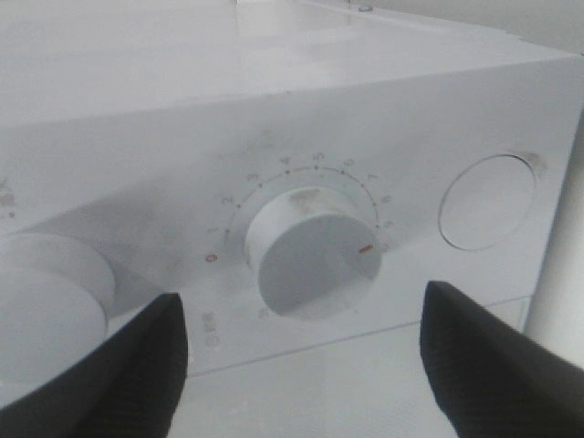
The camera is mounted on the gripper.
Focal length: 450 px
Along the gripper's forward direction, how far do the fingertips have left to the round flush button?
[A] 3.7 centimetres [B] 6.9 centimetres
[A]
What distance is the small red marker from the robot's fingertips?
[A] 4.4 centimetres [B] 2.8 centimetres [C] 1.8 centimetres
[B]
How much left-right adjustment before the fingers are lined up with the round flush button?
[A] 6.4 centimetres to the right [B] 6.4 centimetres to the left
[A]
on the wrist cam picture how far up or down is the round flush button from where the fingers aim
1.8 centimetres up.
